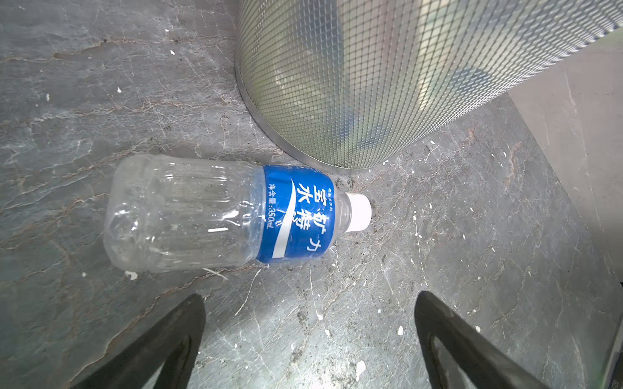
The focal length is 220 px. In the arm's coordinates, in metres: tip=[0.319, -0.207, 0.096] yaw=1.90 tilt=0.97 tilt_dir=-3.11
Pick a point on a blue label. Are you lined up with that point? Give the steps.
Blue label: at (299, 224)
Spot straight below the gripper: (265, 303)
Error right in the image ≈ 0.004 m
Error up in the image ≈ 0.042 m
Image right, in the arm's axes = (cos(yaw), sin(yaw)) = (cos(1.90), sin(1.90)) = (-0.323, 0.946)
Image up, in the arm's axes = (-sin(yaw), cos(yaw)) = (-0.946, -0.323)
Move = error right × image right + error up × image up = 0.004 × (-0.323, 0.946) + 0.042 × (-0.946, -0.323) = (-0.041, -0.010) m
Goal = tip + move = (0.319, -0.207) + (-0.041, -0.010) = (0.278, -0.217) m
Distance to move = √((-0.041)² + (-0.010)²) = 0.042 m
Lined up (within 0.02 m)? 0.042 ≥ 0.02, so no
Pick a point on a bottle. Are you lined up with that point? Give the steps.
Bottle: at (195, 214)
Spot straight below the gripper: (265, 303)
Error right in the image ≈ -0.054 m
Error up in the image ≈ 0.045 m
Image right, in the arm's axes = (cos(yaw), sin(yaw)) = (cos(1.90), sin(1.90)) = (-0.323, 0.946)
Image up, in the arm's axes = (-sin(yaw), cos(yaw)) = (-0.946, -0.323)
Move = error right × image right + error up × image up = -0.054 × (-0.323, 0.946) + 0.045 × (-0.946, -0.323) = (-0.025, -0.066) m
Goal = tip + move = (0.319, -0.207) + (-0.025, -0.066) = (0.294, -0.273) m
Distance to move = √((-0.025)² + (-0.066)²) = 0.071 m
Lined up (within 0.02 m)? 0.071 ≥ 0.02, so no
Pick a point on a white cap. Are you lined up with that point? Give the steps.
White cap: at (360, 203)
Spot straight below the gripper: (265, 303)
Error right in the image ≈ 0.061 m
Error up in the image ≈ 0.068 m
Image right, in the arm's axes = (cos(yaw), sin(yaw)) = (cos(1.90), sin(1.90)) = (-0.323, 0.946)
Image up, in the arm's axes = (-sin(yaw), cos(yaw)) = (-0.946, -0.323)
Move = error right × image right + error up × image up = 0.061 × (-0.323, 0.946) + 0.068 × (-0.946, -0.323) = (-0.084, 0.036) m
Goal = tip + move = (0.319, -0.207) + (-0.084, 0.036) = (0.235, -0.171) m
Distance to move = √((-0.084)² + 0.036²) = 0.091 m
Lined up (within 0.02 m)? 0.091 ≥ 0.02, so no
